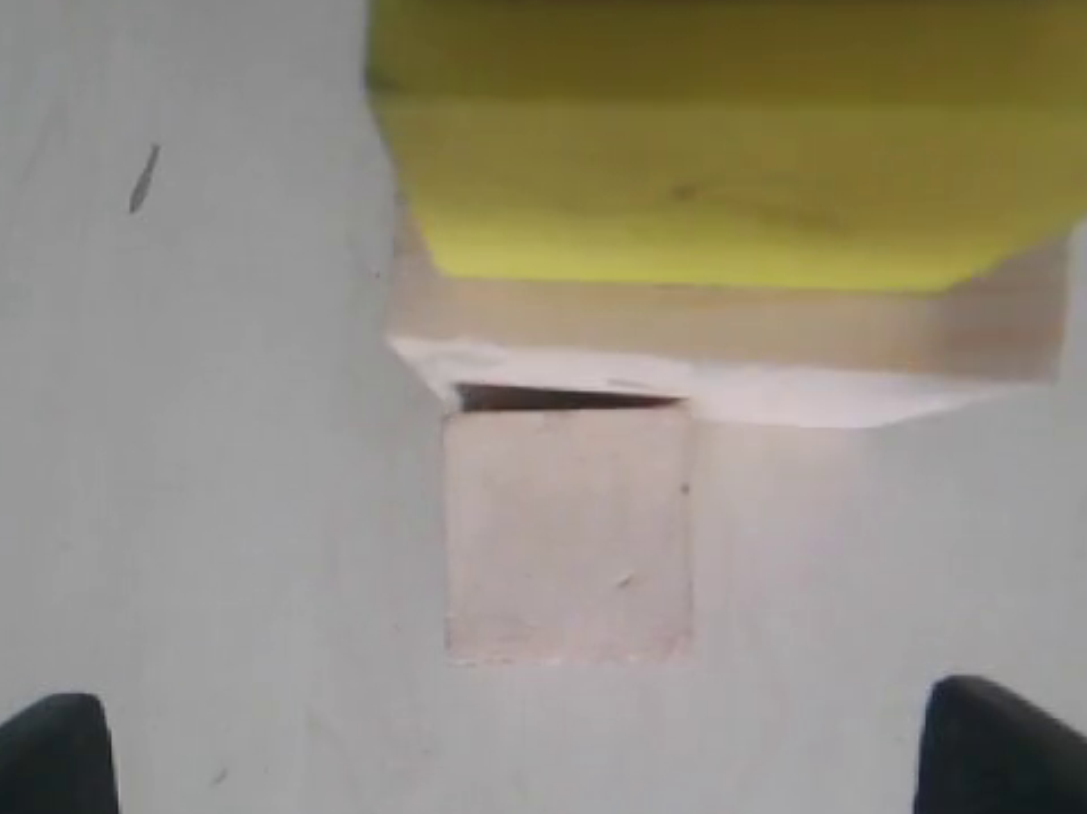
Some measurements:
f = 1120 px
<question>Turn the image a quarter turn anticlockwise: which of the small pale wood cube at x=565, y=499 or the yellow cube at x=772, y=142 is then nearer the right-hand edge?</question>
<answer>the small pale wood cube</answer>
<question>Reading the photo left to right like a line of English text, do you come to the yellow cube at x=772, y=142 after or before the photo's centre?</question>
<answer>after</answer>
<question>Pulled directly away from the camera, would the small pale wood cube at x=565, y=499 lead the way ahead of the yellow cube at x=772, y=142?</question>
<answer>yes</answer>
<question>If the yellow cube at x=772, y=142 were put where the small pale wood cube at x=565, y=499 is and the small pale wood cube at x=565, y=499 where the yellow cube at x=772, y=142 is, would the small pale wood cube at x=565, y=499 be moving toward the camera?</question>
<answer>yes</answer>
